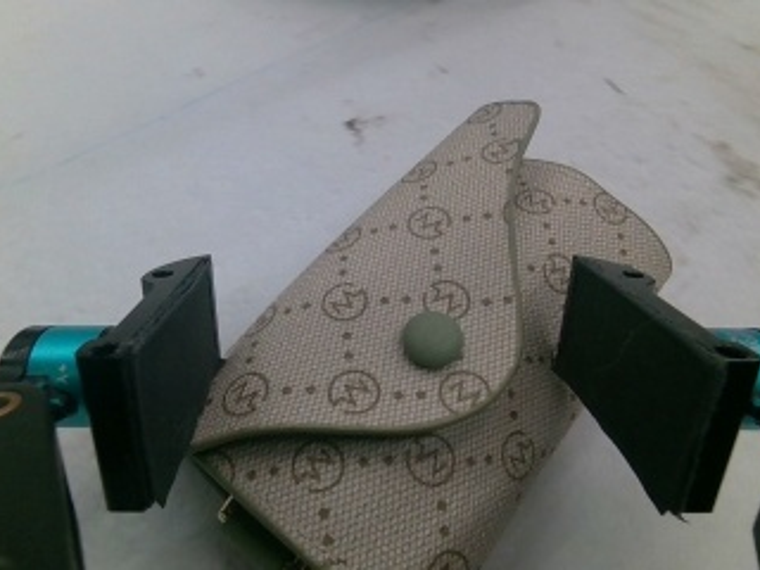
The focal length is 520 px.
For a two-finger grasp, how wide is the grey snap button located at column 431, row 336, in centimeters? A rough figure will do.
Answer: 1 centimeter
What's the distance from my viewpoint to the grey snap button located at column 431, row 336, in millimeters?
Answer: 89 millimeters
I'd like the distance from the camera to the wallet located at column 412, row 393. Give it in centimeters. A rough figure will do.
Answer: 9 centimeters
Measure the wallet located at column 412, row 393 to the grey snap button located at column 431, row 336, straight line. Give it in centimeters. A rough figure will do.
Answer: 1 centimeter
